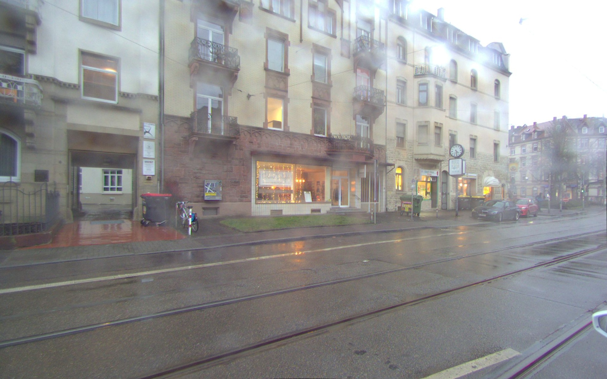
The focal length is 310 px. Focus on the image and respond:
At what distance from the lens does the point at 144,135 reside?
14.8 m

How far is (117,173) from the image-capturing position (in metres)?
34.3

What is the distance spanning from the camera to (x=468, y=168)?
32.0 meters

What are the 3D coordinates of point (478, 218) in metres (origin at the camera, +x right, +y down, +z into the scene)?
(11.97, 1.75, 21.53)

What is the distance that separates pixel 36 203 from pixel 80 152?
4593 mm

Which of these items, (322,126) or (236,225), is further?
(322,126)

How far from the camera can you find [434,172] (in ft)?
92.7

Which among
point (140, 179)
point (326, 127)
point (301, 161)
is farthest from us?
point (326, 127)

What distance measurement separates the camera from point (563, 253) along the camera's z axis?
807 centimetres

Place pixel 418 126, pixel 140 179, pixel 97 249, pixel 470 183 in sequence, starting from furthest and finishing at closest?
pixel 470 183
pixel 418 126
pixel 140 179
pixel 97 249

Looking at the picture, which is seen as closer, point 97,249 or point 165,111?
point 97,249

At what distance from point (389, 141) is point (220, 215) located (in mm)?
15155

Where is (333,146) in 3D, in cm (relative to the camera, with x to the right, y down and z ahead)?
(193, -303, 2174)

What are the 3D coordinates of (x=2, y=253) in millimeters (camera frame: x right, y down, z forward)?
(-7233, 1410, 7412)

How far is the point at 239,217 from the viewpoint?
1458 cm

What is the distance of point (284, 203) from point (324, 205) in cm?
316

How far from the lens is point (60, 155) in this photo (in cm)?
1303

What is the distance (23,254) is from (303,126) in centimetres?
1532

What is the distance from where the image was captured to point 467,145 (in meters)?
31.8

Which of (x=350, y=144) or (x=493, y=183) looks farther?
(x=493, y=183)

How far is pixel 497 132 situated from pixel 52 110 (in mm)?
39748

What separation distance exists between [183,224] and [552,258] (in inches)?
470

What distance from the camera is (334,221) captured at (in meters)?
14.5
